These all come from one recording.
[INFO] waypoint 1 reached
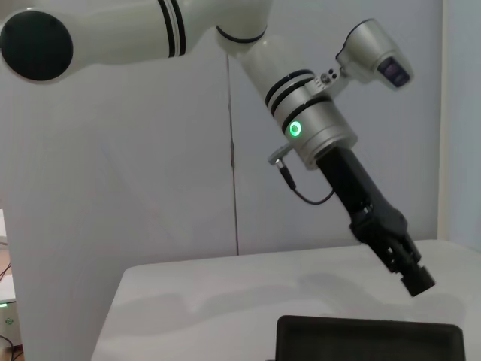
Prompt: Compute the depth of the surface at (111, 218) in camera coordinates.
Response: ~77.1 cm

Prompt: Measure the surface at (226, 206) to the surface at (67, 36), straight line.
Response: ~46.2 cm

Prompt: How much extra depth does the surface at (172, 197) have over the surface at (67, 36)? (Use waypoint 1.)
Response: ~39.8 cm

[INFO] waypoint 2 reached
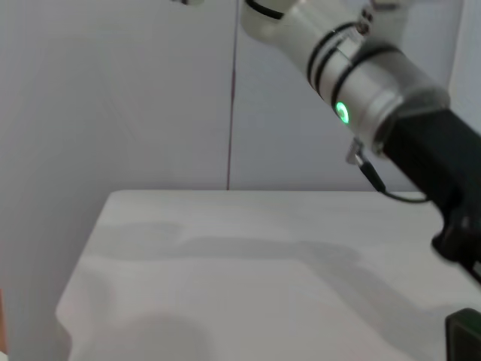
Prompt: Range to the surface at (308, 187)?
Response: ~82.1 cm

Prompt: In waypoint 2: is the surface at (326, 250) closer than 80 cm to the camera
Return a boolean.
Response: true

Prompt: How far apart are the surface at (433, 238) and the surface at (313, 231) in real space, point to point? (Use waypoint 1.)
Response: ~23.4 cm

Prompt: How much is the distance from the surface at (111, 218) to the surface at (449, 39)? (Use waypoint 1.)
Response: ~65.1 cm

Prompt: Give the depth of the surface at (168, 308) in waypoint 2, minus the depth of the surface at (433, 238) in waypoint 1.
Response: -44.1 cm

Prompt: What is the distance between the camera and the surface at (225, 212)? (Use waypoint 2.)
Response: ~68.0 cm

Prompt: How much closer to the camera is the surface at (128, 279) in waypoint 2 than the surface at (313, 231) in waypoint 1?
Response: 36.3 cm

